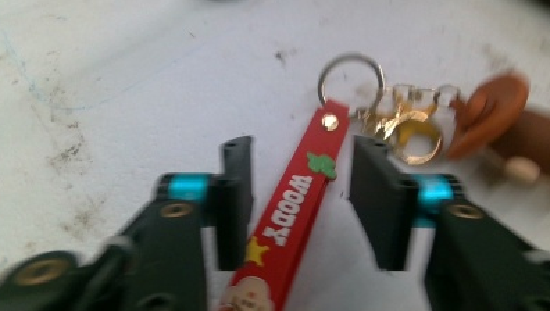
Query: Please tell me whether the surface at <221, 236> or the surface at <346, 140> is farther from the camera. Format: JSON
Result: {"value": "surface at <346, 140>"}
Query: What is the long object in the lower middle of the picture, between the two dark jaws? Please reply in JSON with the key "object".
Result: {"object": "keychain strap"}
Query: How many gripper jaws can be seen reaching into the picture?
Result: There are two gripper jaws.
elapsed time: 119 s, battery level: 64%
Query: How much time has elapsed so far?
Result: 119 s
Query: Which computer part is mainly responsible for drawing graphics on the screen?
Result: The graphics card (GPU)
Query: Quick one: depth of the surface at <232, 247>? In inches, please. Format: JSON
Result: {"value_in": 3}
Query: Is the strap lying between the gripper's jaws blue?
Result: No, the strap is red.
